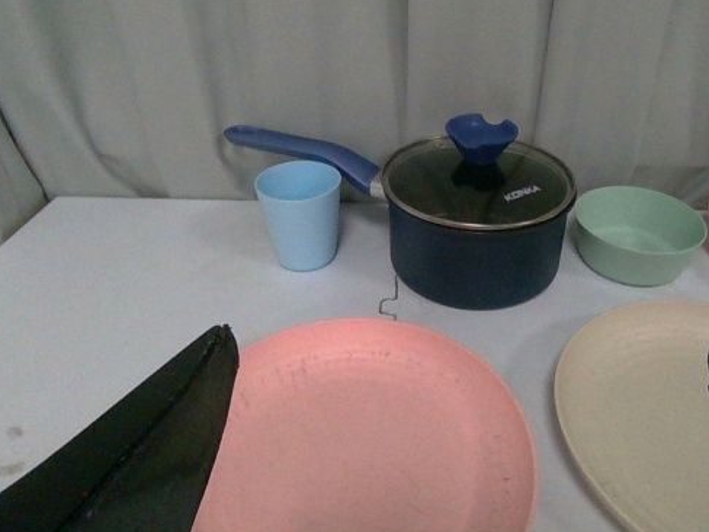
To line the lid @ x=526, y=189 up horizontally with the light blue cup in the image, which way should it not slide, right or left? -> right
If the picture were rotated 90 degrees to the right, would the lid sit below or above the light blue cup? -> below
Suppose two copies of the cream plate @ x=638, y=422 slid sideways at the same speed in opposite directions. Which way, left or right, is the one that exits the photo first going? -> right
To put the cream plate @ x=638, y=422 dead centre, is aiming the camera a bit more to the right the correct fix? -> yes
